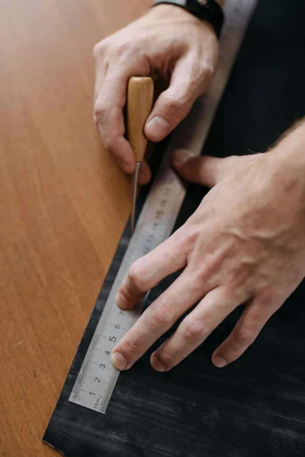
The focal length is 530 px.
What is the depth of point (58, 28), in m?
0.53
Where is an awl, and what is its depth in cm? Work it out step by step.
Position in the image: (137, 126)
Endpoints: (132, 230), (141, 77)
Apparent size = sqrt((141 - 132)**2 + (230 - 77)**2) = 153 px
Physical size ~ 12.0 cm
Depth = focal length * physical size / apparent size = 530 * 12.0 / 153 = 41.6 cm
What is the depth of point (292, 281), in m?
0.38
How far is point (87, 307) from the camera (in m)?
0.42
